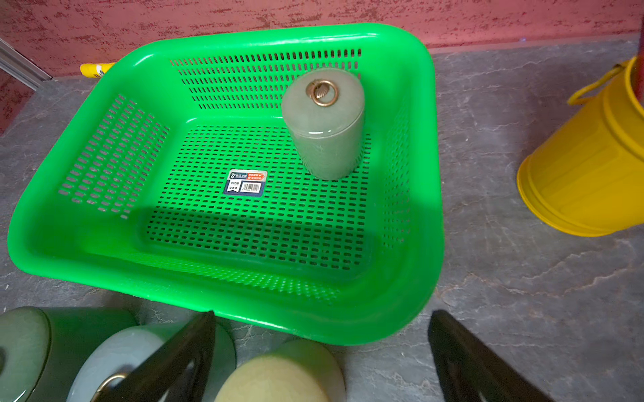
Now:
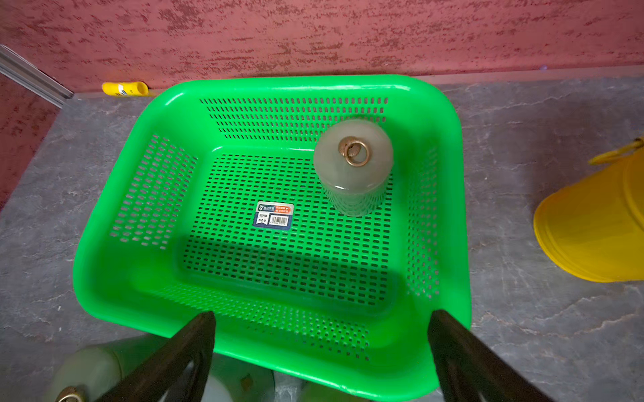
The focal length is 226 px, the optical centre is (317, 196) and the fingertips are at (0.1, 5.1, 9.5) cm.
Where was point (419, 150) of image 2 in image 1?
[394, 104]
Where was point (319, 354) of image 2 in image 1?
[283, 303]
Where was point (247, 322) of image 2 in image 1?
[207, 279]
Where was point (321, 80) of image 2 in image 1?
[293, 33]
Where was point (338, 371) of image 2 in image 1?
[303, 318]
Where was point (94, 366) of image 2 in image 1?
[20, 328]
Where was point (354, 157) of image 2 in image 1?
[321, 98]
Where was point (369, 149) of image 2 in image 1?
[337, 88]
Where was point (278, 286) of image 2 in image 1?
[246, 254]
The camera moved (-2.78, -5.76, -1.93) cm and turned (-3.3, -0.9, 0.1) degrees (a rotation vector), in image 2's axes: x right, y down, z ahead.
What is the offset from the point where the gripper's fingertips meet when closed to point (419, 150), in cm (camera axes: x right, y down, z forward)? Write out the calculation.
Match in image 1: (394, 104)
Lens distortion: small
With the camera's turn undone = (394, 104) rotated by (3.3, 0.9, -0.1) degrees = (400, 88)
Disparity in y = 88 - 150 = -62 px
Pixels from centre = 88 - 196 = -108 px
Depth = (focal length * move down - pixels from centre * move ahead) / disparity = (226 * (-5.76) - (-108) * (-1.93)) / (-62) = (-1301.76 - 208.44) / (-62) = -1510.2 / (-62) = 24.4 cm
Right of the camera ~ 11.0 cm
Down from the camera ~ -4.6 cm
From the fingertips = (right, down, depth) - fingertips = (11.0, -4.6, 24.4) - (0.1, 5.1, 9.5) = (10.9, -9.7, 14.9) cm
If I closed now, would that point be between the fingertips? no
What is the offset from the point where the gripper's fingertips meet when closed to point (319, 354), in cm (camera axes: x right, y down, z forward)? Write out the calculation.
Match in image 1: (283, 303)
Lens distortion: small
With the camera's turn undone = (283, 303) rotated by (3.3, 0.9, -0.1) degrees = (288, 287)
Disparity in y = 287 - 354 = -67 px
Pixels from centre = 287 - 196 = 91 px
Depth = (focal length * move down - pixels from centre * move ahead) / disparity = (226 * (-5.76) - 91 * (-1.93)) / (-67) = (-1301.76 - (-175.63)) / (-67) = -1126.13 / (-67) = 16.8 cm
Right of the camera ~ 0.1 cm
Down from the camera ~ 11.0 cm
From the fingertips = (right, down, depth) - fingertips = (0.1, 11.0, 16.8) - (0.1, 5.1, 9.5) = (0.0, 5.9, 7.3) cm
If I closed now, would that point be between the fingertips? no
